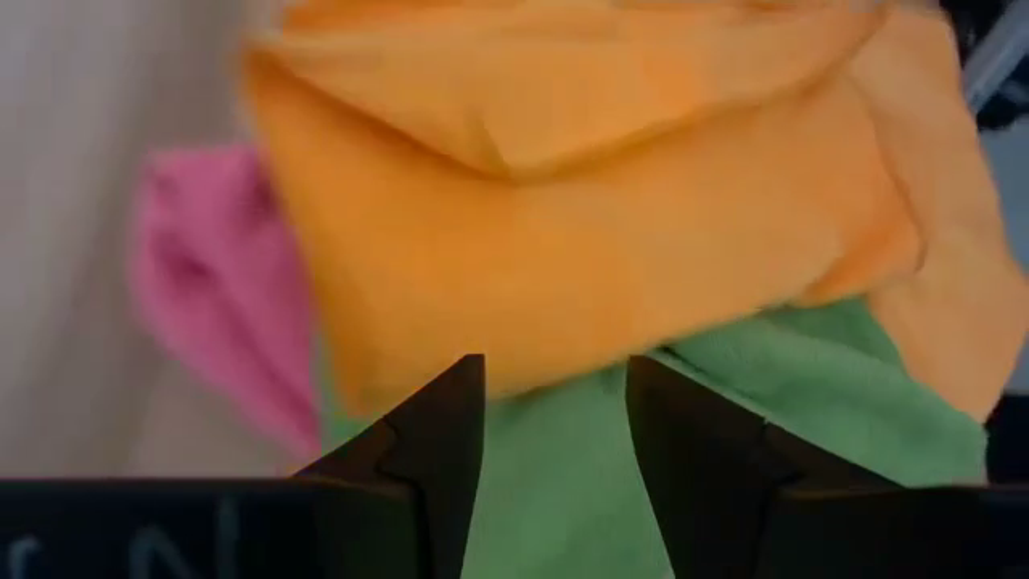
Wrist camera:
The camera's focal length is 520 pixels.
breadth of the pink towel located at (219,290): 1.7 in
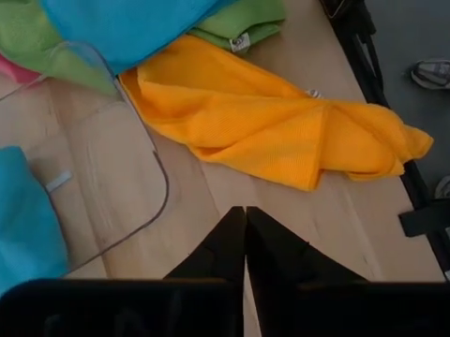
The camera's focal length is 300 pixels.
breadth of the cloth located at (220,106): 4.2 in
